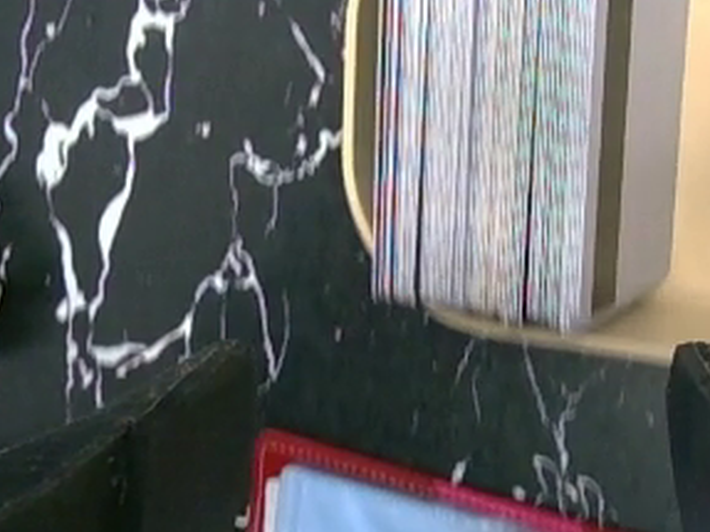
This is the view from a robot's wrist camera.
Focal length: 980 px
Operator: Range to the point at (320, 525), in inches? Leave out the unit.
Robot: 11.2
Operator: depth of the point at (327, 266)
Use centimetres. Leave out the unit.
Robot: 28.0
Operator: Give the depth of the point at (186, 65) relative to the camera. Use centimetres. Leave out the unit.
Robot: 28.9
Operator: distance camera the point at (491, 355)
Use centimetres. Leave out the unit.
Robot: 26.1
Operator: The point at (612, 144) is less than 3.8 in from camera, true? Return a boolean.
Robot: false
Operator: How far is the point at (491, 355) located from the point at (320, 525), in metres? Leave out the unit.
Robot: 0.072
